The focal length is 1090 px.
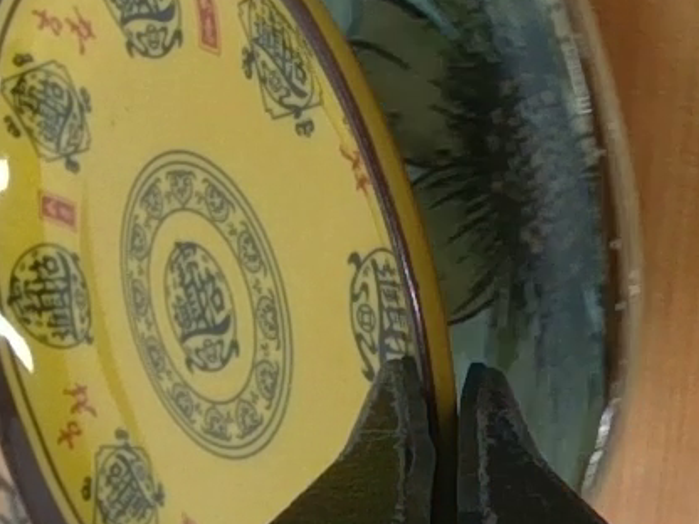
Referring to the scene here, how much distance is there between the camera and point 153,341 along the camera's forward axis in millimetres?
213

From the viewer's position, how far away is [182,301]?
0.660 ft

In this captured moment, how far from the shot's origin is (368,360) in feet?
0.53

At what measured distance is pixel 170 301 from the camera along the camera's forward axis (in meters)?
0.20

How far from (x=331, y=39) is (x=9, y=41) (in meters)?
0.10

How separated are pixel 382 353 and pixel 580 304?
0.03 m

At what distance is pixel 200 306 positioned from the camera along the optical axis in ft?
0.64

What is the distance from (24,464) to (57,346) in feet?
0.09

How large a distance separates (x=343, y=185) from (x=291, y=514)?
2.79 inches

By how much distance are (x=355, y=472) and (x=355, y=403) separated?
0.206 ft

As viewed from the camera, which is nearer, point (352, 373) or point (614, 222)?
point (614, 222)

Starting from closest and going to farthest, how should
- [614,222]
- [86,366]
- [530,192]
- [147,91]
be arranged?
[614,222]
[530,192]
[147,91]
[86,366]

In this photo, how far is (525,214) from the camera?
6.54 inches

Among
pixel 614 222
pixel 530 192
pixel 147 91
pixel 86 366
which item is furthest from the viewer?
pixel 86 366

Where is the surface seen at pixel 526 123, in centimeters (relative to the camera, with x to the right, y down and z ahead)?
(2.6, -2.0, 15.9)

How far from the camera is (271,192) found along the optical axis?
17.2 centimetres

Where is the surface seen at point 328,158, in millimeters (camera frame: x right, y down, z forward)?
(-3, -15, 159)

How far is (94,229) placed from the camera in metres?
0.22

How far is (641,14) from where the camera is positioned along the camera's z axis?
0.561ft

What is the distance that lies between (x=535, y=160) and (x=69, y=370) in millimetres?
121

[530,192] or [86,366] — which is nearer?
[530,192]

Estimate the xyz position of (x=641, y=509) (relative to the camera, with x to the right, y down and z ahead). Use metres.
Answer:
(0.057, 0.048, 0.208)

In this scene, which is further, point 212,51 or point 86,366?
point 86,366
